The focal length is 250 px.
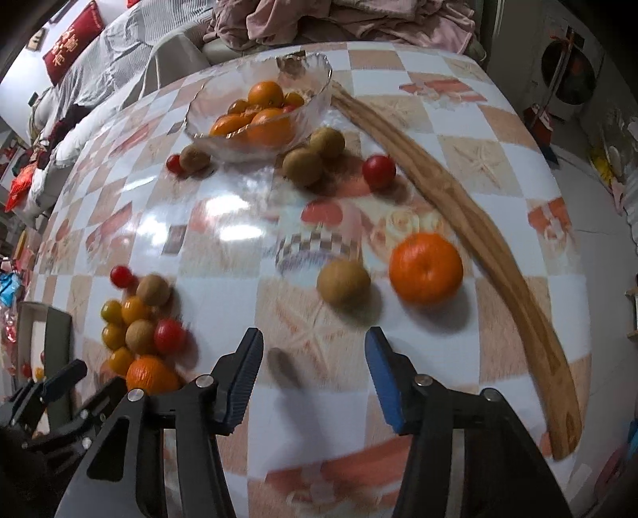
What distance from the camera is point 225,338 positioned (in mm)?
139

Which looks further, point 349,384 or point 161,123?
point 161,123

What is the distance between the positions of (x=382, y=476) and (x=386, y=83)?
334mm

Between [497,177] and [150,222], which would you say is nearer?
[497,177]

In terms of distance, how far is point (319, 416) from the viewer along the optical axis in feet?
0.381

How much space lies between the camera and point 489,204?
0.137 meters

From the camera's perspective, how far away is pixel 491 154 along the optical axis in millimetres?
149

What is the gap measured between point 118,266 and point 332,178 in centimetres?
18.1

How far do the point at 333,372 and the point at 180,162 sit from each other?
204mm

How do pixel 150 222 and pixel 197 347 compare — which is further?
pixel 150 222

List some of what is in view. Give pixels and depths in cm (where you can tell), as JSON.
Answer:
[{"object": "mandarin", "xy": [426, 268], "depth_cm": 10.3}, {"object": "glass bowl", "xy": [259, 107]}, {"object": "brown round fruit", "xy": [344, 284], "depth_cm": 11.7}, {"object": "curved wooden strip", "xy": [499, 247], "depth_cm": 11.7}]

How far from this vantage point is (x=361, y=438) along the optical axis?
108 mm

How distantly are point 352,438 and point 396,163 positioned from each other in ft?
0.583

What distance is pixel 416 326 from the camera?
0.406ft

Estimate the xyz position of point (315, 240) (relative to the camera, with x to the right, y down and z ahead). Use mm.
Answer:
(1, -19, 150)

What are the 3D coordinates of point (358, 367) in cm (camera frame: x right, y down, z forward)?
(2.4, 5.1, 12.2)

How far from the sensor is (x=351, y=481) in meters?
0.100

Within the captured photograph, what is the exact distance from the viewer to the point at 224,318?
0.143 meters
